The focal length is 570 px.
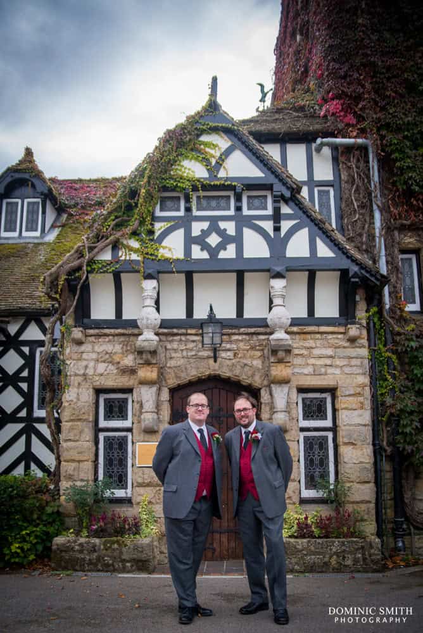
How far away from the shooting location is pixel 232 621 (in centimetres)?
457

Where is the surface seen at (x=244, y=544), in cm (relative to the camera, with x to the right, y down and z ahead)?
(28, 193, 482)

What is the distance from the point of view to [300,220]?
8164 mm

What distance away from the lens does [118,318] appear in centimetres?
815

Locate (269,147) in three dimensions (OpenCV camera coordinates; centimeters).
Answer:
(101, -295, 991)

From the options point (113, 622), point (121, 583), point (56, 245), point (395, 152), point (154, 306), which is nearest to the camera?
point (113, 622)

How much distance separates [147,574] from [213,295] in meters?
3.73

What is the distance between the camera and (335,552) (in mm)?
7012

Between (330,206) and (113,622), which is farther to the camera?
(330,206)

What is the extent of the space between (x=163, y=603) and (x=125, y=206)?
17.1 ft

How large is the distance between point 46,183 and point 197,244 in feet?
17.0

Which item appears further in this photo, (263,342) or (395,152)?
(395,152)

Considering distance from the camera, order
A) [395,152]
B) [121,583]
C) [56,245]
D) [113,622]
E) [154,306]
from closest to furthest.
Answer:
[113,622]
[121,583]
[154,306]
[395,152]
[56,245]

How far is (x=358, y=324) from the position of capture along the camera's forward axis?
803 centimetres

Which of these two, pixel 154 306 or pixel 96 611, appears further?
pixel 154 306

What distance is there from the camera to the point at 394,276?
9.19 metres

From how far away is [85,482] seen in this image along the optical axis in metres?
7.67

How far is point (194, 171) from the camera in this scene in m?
8.22

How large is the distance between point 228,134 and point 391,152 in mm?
3040

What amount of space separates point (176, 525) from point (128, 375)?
3.54 metres

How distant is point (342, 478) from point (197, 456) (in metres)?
3.64

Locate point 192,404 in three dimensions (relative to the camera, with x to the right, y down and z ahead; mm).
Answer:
(-160, 753, 4883)

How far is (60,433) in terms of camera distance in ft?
28.5
